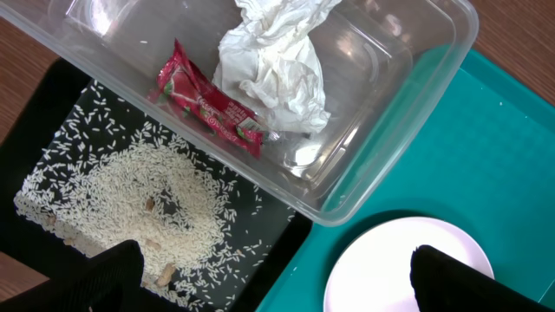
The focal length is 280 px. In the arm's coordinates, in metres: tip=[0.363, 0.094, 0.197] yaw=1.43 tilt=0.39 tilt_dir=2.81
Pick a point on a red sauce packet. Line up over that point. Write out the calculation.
Red sauce packet: pixel (184, 83)
Where the gripper would land: (265, 194)
Error right in the image ≈ -0.072 m
Error up in the image ≈ 0.088 m
Image right, in the arm's axes = (cos(yaw), sin(yaw)) = (cos(1.43), sin(1.43)) = (0.140, 0.990)
Image up, in the arm's axes = (-sin(yaw), cos(yaw)) = (-0.990, 0.140)
Move = error right × image right + error up × image up = -0.072 × (0.140, 0.990) + 0.088 × (-0.990, 0.140) = (-0.097, -0.059) m
Target = tip + move = (0.363, 0.094) + (-0.097, -0.059) = (0.266, 0.035) m
Distance to move = √((-0.097)² + (-0.059)²) = 0.114 m
Lined up before the move (within 0.02 m)? 0.114 ≥ 0.02, so no
